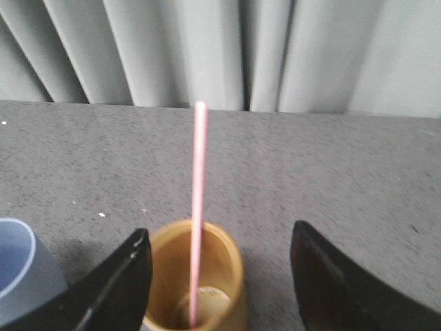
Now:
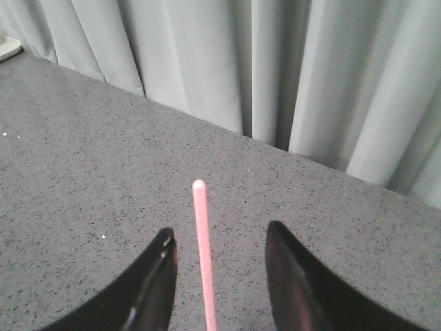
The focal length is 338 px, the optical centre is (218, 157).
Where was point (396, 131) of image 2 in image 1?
[142, 60]
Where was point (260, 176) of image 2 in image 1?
[62, 128]
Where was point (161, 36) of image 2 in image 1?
out of view
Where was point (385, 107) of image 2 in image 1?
[122, 44]
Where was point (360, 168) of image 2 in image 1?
[138, 98]
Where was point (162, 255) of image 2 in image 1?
on the gripper
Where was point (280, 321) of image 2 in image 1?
on the gripper
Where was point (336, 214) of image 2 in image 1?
[124, 136]
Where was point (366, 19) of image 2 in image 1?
out of view
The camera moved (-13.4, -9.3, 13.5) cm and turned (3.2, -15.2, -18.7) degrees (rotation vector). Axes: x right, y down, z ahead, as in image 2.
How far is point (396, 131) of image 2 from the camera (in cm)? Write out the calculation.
Match in image 1: (142, 60)
Lens distortion: small
Corrected for the turn = (142, 60) rotated by (-3.2, 15.2, 18.7) degrees = (263, 77)
Disparity in x = 263 − 396 = -133 px
Pixels from centre = 263 − 218 = 45 px
Depth = (focal length × move right − pixels from centre × move ahead) / disparity = (338 × (-13.4) − 45 × 13.5) / (-133) = (-4529.2 − 607.5) / (-133) = -5136.7 / (-133) = 38.6 cm
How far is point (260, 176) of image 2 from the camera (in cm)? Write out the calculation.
Match in image 1: (62, 128)
Lens distortion: small
Corrected for the turn = (62, 128) rotated by (-3.2, 15.2, 18.7) degrees = (173, 117)
Disparity in x = 173 − 260 = -87 px
Pixels from centre = 173 − 218 = -45 px
Depth = (focal length × move right − pixels from centre × move ahead) / disparity = (338 × (-13.4) − (-45) × 13.5) / (-87) = (-4529.2 − (-607.5)) / (-87) = -3921.7 / (-87) = 45.1 cm
